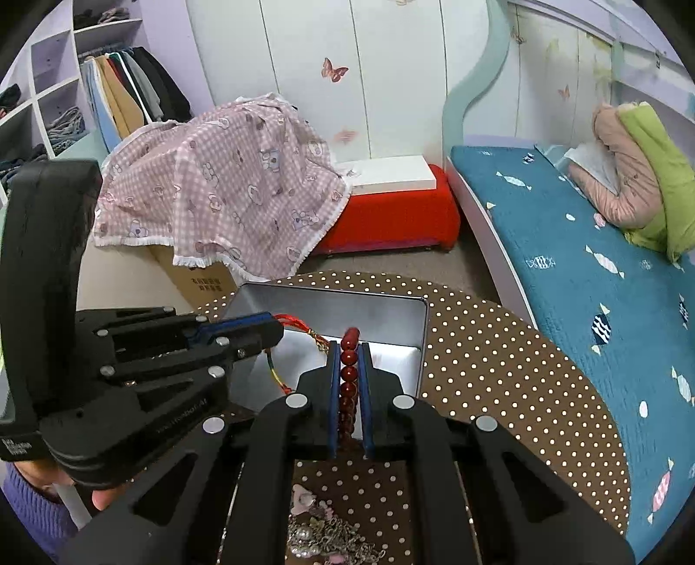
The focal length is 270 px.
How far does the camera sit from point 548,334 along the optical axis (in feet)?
1.544

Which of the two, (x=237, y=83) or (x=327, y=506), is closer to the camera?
(x=327, y=506)

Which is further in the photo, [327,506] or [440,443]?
[327,506]

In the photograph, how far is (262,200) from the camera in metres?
0.890

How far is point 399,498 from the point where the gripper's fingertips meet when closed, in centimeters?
11.5

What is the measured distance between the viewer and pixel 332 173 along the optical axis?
107.0cm

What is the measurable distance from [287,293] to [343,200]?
0.956 metres

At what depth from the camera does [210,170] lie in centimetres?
61.5

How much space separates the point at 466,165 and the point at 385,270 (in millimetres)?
621

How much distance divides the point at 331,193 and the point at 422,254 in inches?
21.36

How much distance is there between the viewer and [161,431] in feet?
0.204

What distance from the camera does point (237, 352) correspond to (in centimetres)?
12.6

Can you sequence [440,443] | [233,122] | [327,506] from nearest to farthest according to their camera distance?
[440,443] → [327,506] → [233,122]

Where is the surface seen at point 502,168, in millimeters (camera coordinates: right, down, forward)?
(686, -508, 963)

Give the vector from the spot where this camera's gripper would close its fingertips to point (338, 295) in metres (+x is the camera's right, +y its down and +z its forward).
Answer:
(-0.007, -0.028, 0.055)

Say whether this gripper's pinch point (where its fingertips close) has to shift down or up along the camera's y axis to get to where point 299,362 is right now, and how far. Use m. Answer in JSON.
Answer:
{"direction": "down", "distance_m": 0.030}

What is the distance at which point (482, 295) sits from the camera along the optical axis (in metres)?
1.071

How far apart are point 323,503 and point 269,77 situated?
56.35 inches

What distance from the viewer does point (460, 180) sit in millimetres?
1029

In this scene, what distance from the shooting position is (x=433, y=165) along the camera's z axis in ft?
4.106

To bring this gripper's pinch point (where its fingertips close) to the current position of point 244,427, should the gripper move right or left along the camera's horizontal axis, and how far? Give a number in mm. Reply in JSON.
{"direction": "left", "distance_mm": 33}

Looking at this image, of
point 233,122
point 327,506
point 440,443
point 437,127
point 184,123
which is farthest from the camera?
point 437,127

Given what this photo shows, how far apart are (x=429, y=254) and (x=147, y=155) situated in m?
1.281

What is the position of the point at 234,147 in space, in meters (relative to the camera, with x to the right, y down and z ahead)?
(-0.355, -0.429, 0.714)

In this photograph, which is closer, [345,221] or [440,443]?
[440,443]

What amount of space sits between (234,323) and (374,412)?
0.101 metres

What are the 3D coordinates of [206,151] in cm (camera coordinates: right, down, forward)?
(-38.4, -35.9, 59.5)
